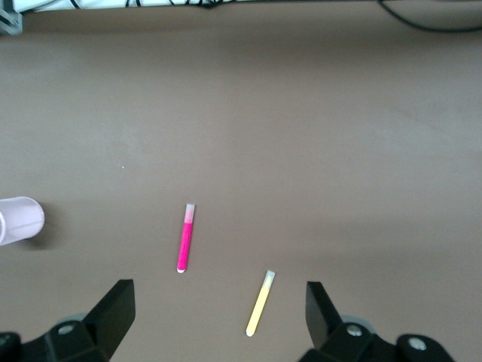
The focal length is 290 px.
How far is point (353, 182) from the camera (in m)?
0.561
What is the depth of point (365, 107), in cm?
55.8
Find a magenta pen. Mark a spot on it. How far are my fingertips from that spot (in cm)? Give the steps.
Where the fingertips would meet: pixel (223, 288), depth ≈ 16.4 cm
Magenta pen: pixel (183, 258), depth ≈ 56.0 cm
Forward = object depth - fingertip depth = 56.0 - 16.4 = 39.6 cm
Right of the fingertips ≈ -10.4 cm
Down from the fingertips ≈ 8.6 cm
Straight-line distance = sqrt(forward^2 + right^2 + down^2) = sqrt(39.6^2 + (-10.4)^2 + 8.6^2) = 41.8 cm
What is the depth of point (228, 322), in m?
0.568
